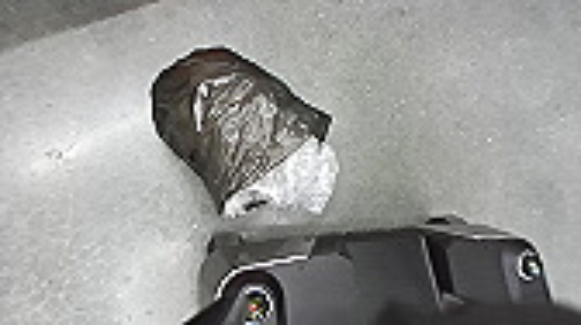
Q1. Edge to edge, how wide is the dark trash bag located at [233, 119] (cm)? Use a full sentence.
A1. The dark trash bag located at [233, 119] is approximately 23.1cm in width.

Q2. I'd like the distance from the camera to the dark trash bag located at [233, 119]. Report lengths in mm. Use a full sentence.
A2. Seen from the camera, the dark trash bag located at [233, 119] lies at a depth of 553mm.

